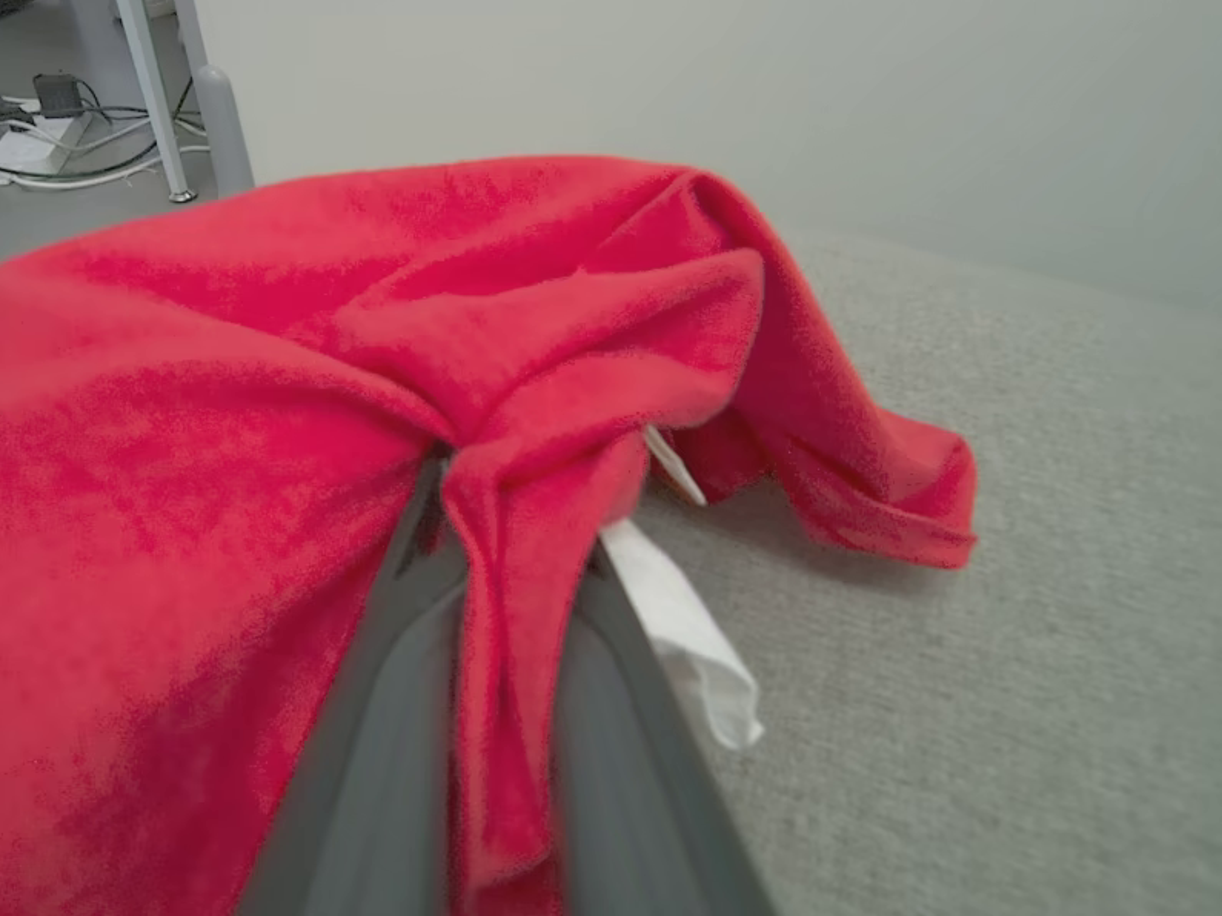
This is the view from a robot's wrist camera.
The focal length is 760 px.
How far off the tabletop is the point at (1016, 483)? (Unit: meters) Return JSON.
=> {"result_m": 0.000}
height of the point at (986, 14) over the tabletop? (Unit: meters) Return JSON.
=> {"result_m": 0.024}
